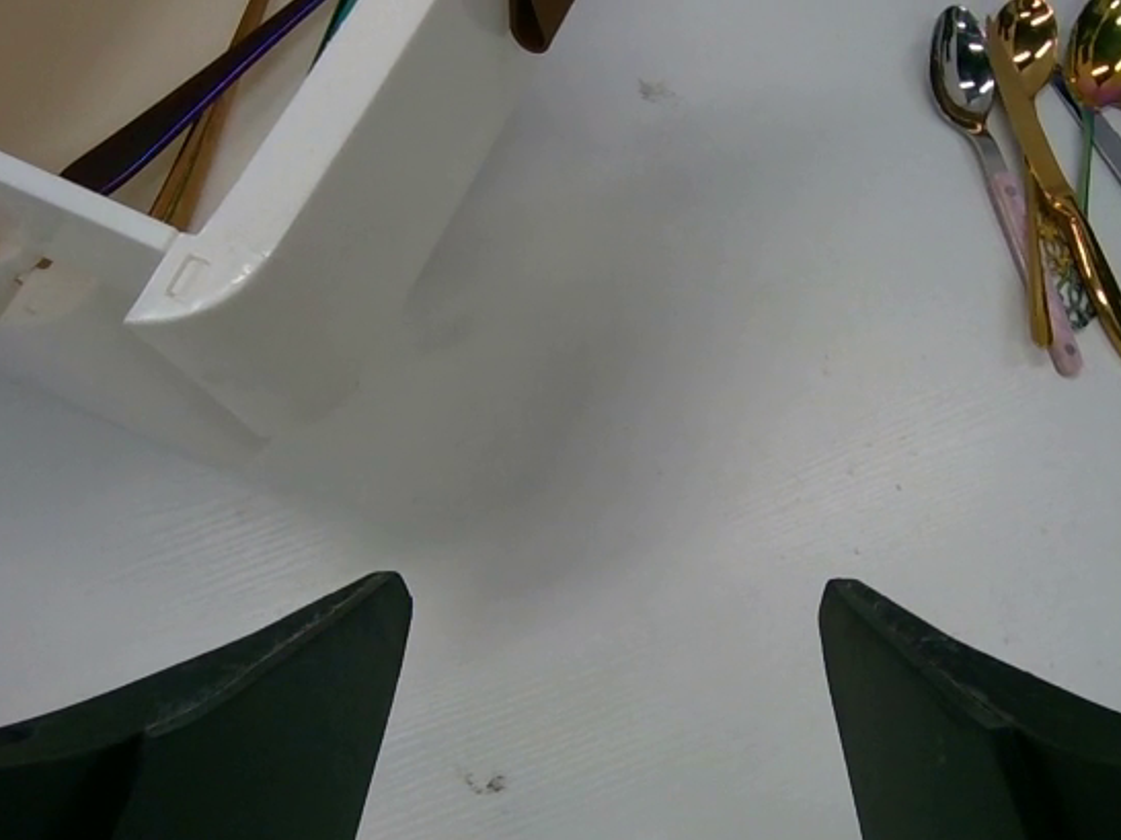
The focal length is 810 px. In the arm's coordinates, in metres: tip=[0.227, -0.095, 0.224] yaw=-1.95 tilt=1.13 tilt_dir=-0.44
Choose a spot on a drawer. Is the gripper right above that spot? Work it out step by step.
Drawer: at (210, 335)
Going straight down, the gripper lands at: (571, 656)
Error right in the image ≈ -0.076 m
Error up in the image ≈ 0.046 m
Image right, in the arm's axes = (cos(yaw), sin(yaw)) = (cos(-1.95), sin(-1.95)) = (-0.370, -0.929)
Image up, in the arm's axes = (-sin(yaw), cos(yaw)) = (0.929, -0.370)
Move = error right * image right + error up * image up = -0.076 * (-0.370, -0.929) + 0.046 * (0.929, -0.370) = (0.071, 0.054) m
Target = tip + move = (0.227, -0.095) + (0.071, 0.054) = (0.298, -0.041) m
Length of the move = sqrt(0.071^2 + 0.054^2) = 0.089 m
Lined up (within 0.02 m)? 0.089 >= 0.02, so no
